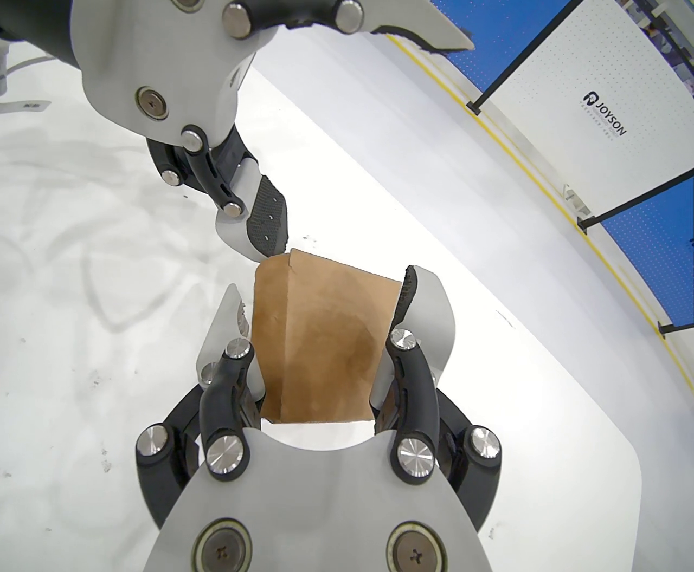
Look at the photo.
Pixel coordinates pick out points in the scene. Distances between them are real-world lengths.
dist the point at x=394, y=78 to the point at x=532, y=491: 2.140m
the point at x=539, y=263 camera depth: 1.627m
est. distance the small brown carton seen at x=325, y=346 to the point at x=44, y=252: 0.212m
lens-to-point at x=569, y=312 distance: 1.598m
